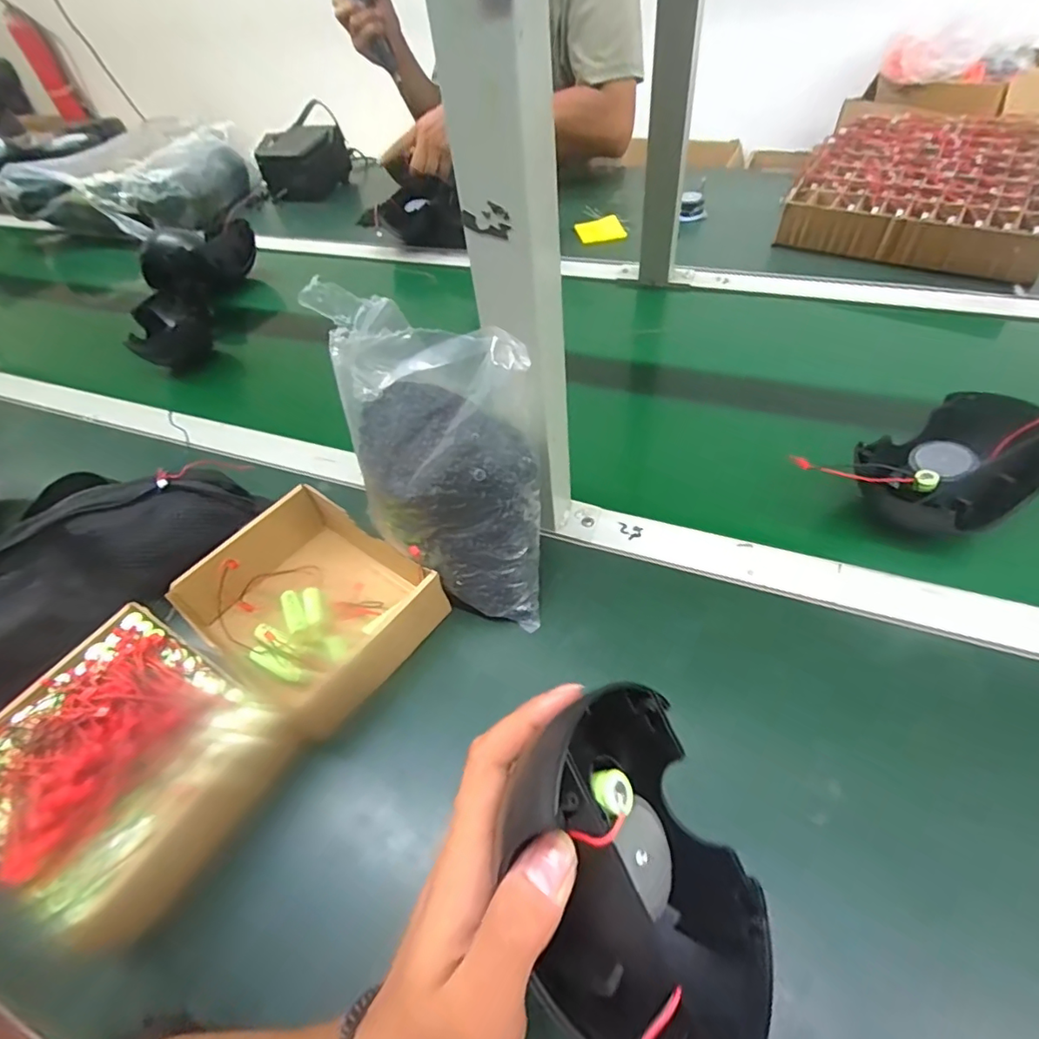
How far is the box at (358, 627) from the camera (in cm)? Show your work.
Endpoints: (238, 531), (388, 679)
True size ≈ 16.2 cm
Apparent size = sqrt((388 - 238)^2 + (679 - 531)^2) = 211 px
Focal length ≈ 540 px
Depth = focal length * true size / apparent size = 540 * 16.2 / 211 = 41.5 cm
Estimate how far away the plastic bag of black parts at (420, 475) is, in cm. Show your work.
Endpoints: (313, 279), (534, 630)
True size ≈ 28.7 cm
Apparent size = sqrt((534 - 313)^2 + (630 - 279)^2) = 415 px
Depth = focal length * true size / apparent size = 540 * 28.7 / 415 = 37.3 cm
